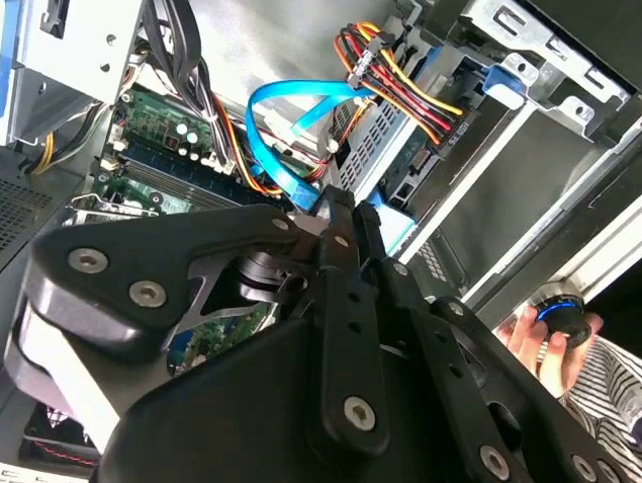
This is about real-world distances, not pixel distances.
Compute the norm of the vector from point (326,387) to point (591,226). Approximately 0.179 metres.
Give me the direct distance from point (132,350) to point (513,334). About 0.479 metres, straight-line.
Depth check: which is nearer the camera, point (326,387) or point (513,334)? That's point (326,387).
